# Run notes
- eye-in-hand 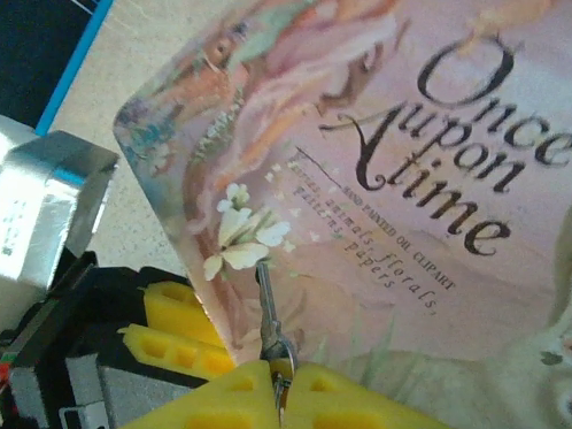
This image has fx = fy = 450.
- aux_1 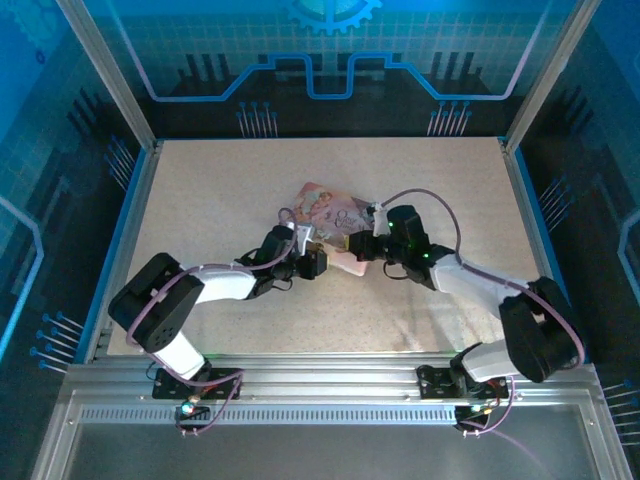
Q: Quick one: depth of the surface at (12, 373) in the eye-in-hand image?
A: 132 millimeters
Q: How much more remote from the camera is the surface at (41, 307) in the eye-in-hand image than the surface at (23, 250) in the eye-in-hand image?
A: 27 millimeters
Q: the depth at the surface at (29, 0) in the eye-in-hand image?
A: 611 millimeters
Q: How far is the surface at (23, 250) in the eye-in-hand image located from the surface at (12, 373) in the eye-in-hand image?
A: 37 millimeters
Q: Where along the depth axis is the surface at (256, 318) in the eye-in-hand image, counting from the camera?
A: 151 millimeters
